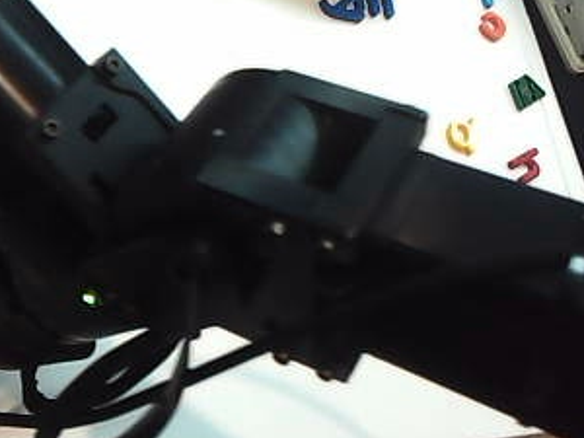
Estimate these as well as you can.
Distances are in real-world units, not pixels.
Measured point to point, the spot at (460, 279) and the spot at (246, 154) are 5.8 cm apart.
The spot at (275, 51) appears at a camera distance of 60.2 cm.
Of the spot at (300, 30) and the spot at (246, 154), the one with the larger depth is the spot at (300, 30).
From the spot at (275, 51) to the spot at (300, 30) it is 3.2 cm.
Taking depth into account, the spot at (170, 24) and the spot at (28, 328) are 31.3 cm apart.
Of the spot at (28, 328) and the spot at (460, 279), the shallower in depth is the spot at (460, 279).
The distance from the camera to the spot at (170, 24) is 56.4 cm.
